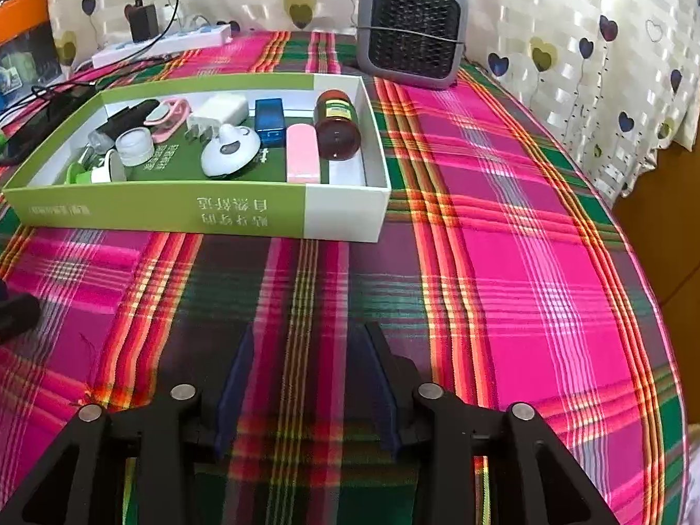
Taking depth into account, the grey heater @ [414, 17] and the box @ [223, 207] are 282 millimetres apart.
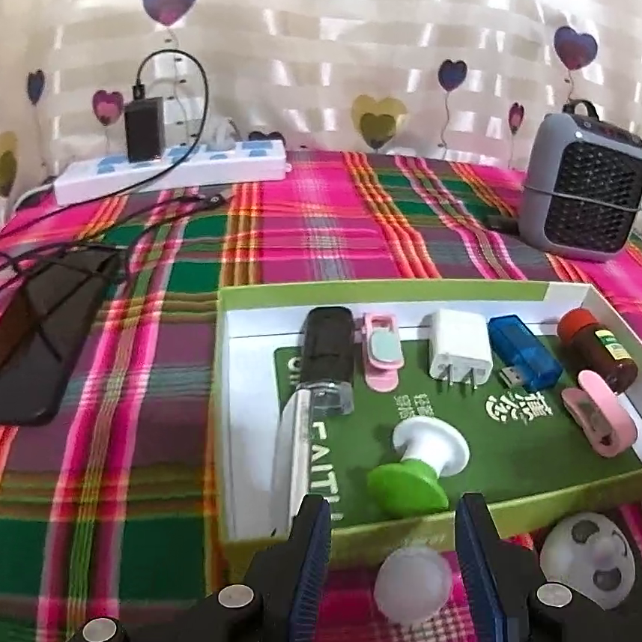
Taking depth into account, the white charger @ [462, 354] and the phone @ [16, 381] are 247 millimetres apart.
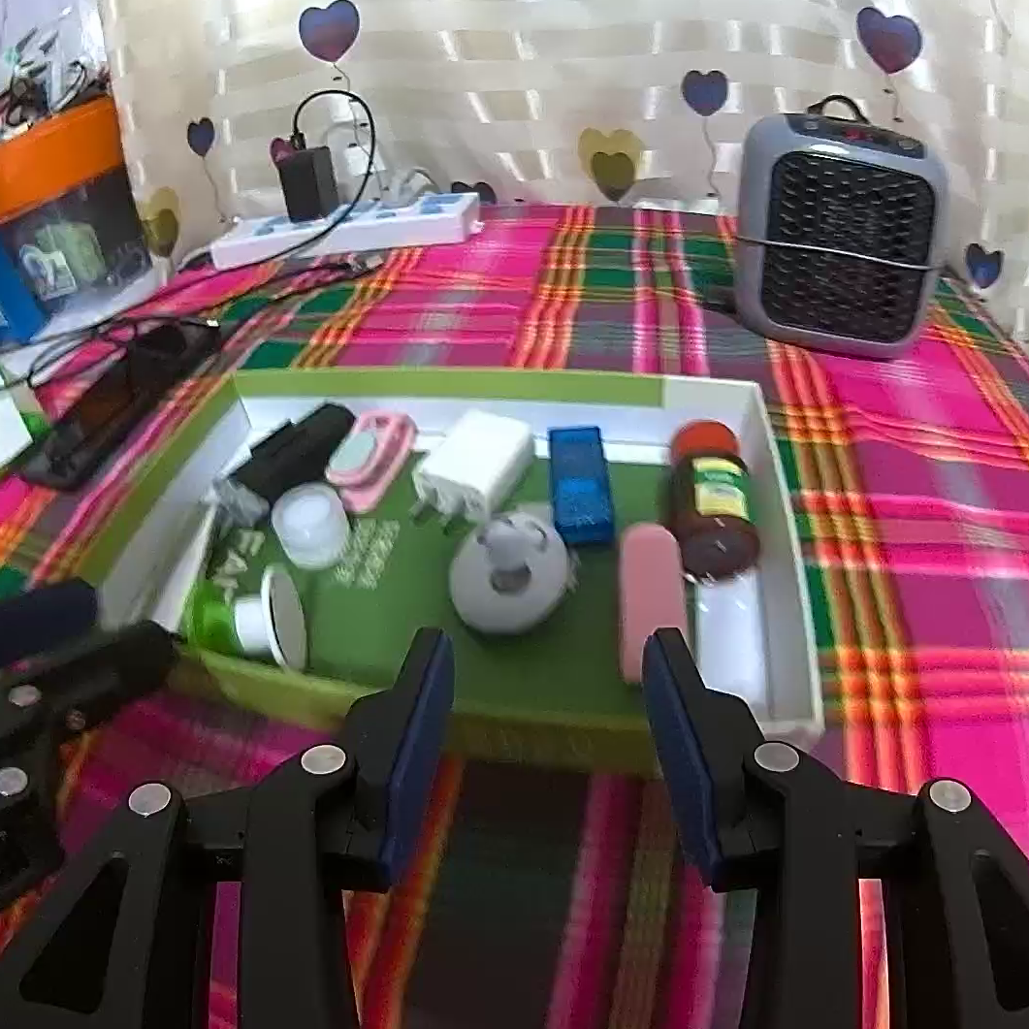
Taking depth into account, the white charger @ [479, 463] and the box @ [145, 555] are 142 millimetres apart.
